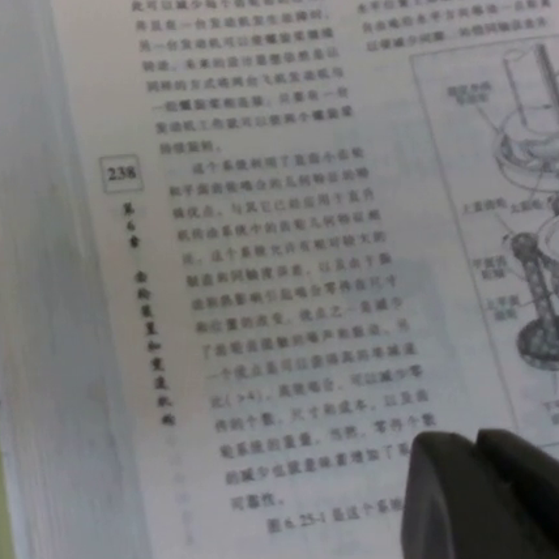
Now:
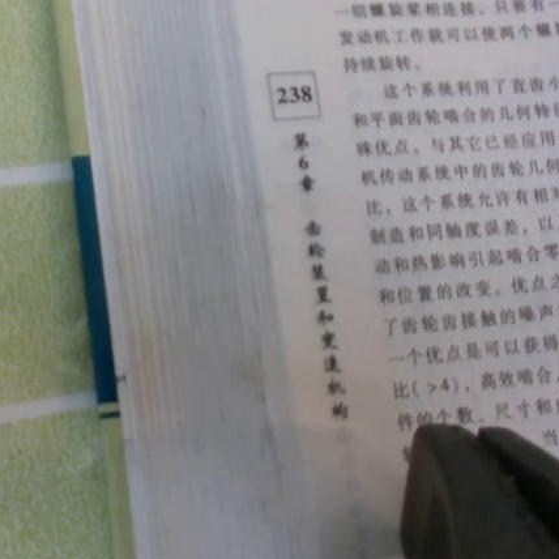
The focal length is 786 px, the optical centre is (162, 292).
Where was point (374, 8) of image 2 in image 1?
[183, 104]
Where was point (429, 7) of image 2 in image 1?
[226, 101]
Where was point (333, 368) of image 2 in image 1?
[162, 386]
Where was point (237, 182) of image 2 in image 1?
[83, 242]
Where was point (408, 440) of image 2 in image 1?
[218, 436]
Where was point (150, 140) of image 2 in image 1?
[15, 211]
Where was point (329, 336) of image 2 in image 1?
[157, 361]
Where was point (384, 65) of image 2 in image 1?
[192, 148]
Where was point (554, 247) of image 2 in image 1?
[332, 284]
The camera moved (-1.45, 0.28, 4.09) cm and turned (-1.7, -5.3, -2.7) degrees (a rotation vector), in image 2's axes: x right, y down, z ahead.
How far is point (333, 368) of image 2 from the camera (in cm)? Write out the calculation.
In image 1: (162, 386)
Lens distortion: small
With the camera's turn undone = (162, 386) rotated by (1.7, 5.3, 2.7) degrees = (231, 364)
Shift in x = 231 - 333 = -102 px
Pixels from centre = 231 - 162 = 69 px
Depth = (focal length * move right - pixels from centre * move ahead) / shift = (786 * (-1.45) - 69 * 4.09) / (-102) = (-1139.7 - 282.21) / (-102) = -1421.91 / (-102) = 13.9 cm
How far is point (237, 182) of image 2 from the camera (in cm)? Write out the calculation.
In image 1: (83, 242)
Lens distortion: small
With the camera's turn undone = (83, 242) rotated by (1.7, 5.3, 2.7) degrees = (159, 217)
Shift in x = 159 - 237 = -78 px
Pixels from centre = 159 - 162 = -3 px
Depth = (focal length * move right - pixels from centre * move ahead) / shift = (786 * (-1.45) - (-3) * 4.09) / (-78) = (-1139.7 - (-12.27)) / (-78) = -1127.43 / (-78) = 14.5 cm
